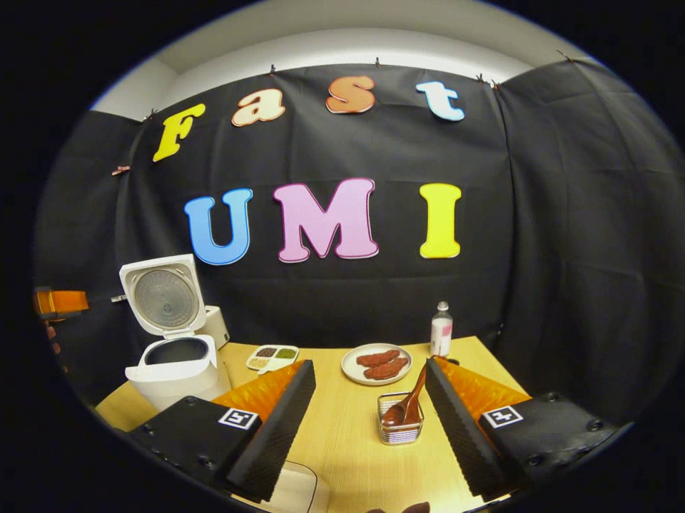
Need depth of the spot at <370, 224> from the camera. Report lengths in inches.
30.5 in.
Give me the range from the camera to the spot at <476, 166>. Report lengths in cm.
74.2 cm.
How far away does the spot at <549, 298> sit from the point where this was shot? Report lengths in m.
0.589 m.
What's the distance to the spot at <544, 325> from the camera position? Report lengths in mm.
593 mm.
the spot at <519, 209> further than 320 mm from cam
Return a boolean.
True
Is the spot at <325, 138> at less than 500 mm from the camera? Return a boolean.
False
